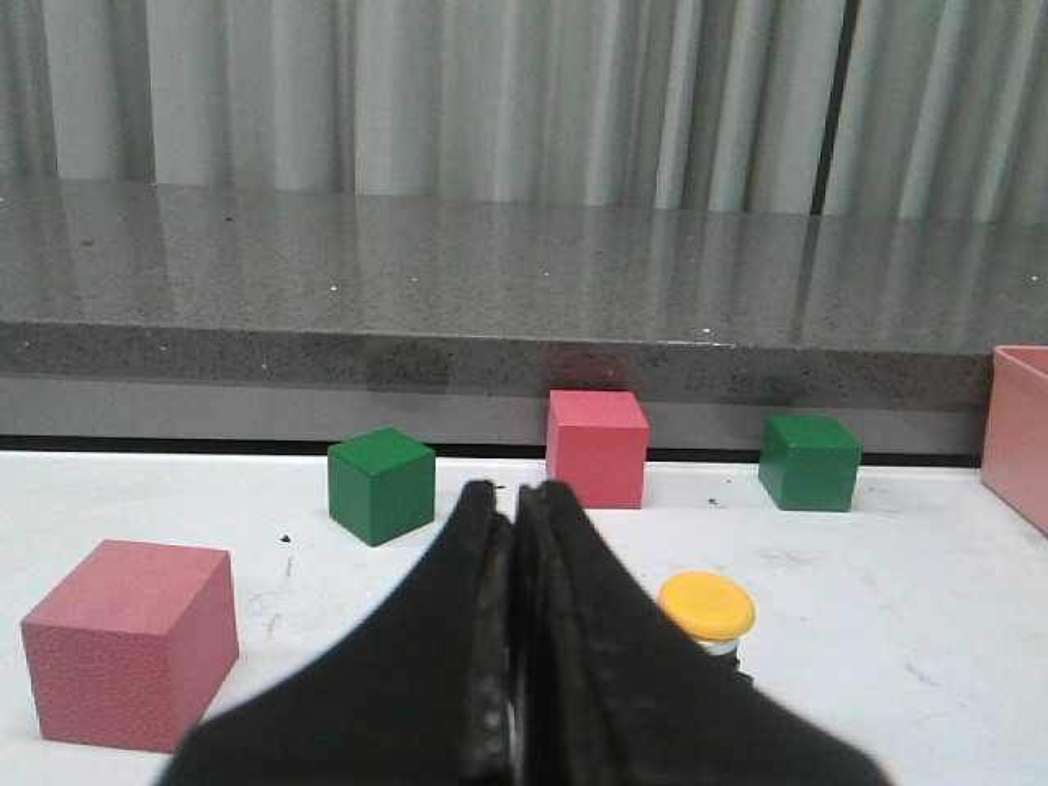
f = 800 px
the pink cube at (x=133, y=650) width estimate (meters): 0.091
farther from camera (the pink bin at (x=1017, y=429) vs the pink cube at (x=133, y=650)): pink bin
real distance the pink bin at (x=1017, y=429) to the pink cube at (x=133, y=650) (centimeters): 53.9
